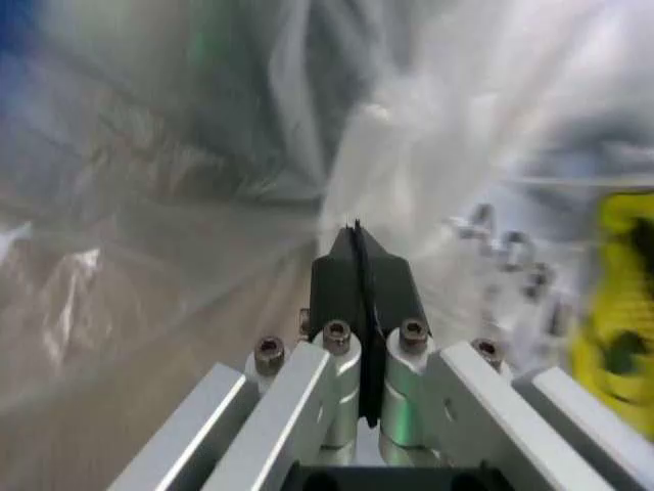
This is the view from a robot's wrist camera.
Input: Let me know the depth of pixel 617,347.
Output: 12.8 cm.
